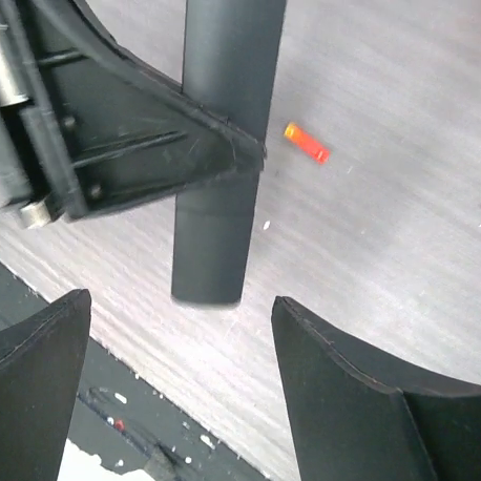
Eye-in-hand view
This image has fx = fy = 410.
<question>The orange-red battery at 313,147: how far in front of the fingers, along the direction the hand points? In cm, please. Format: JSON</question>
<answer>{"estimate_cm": 20.6}</answer>
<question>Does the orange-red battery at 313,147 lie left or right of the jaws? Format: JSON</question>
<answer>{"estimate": "right"}</answer>
